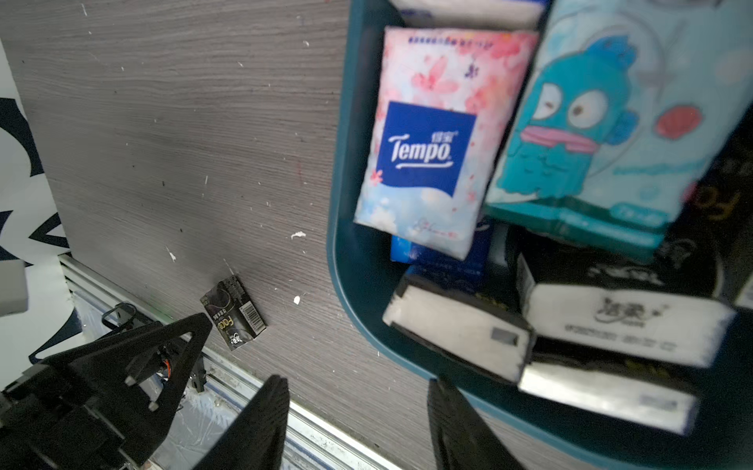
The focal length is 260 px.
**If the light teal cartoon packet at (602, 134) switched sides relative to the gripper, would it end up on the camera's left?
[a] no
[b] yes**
b

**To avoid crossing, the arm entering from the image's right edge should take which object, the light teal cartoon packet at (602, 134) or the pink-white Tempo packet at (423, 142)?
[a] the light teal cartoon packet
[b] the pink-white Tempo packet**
a

